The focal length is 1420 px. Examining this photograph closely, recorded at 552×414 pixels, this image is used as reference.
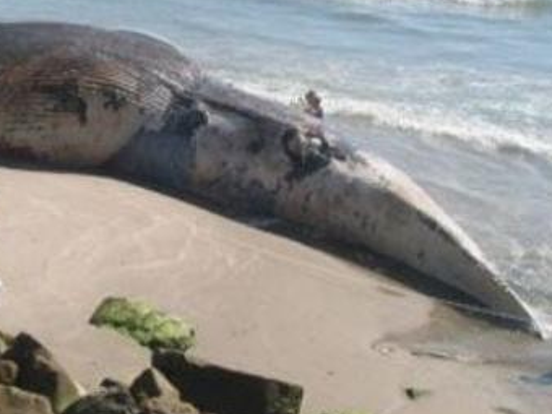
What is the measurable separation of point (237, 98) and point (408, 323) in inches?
199

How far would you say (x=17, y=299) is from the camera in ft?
48.3

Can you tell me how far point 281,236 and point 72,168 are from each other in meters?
3.36

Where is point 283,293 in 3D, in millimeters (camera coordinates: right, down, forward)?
(83, 992, 16467)

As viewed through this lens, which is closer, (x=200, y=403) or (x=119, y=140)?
(x=200, y=403)

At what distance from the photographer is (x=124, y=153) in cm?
2011

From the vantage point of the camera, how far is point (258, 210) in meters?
19.4

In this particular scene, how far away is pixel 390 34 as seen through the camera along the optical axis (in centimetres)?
3497

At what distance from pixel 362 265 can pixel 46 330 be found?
210 inches

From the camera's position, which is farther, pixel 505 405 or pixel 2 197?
pixel 2 197

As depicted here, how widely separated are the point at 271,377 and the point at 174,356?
1085mm

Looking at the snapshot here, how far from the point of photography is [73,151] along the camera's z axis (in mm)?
20097

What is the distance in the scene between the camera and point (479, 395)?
14546 millimetres

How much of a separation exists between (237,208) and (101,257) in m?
3.42

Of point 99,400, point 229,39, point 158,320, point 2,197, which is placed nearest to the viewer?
point 99,400

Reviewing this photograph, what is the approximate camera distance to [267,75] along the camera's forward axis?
28.0 metres

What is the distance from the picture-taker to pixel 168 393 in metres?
12.1

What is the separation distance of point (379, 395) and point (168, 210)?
17.5 ft

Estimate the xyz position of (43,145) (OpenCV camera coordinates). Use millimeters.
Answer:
(-3300, -874, 20040)

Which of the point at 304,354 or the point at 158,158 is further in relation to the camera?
the point at 158,158

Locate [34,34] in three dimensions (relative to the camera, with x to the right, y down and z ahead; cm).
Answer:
(-354, -253, 2074)

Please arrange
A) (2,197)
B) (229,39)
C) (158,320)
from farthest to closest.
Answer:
(229,39), (2,197), (158,320)

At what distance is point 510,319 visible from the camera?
16838 mm
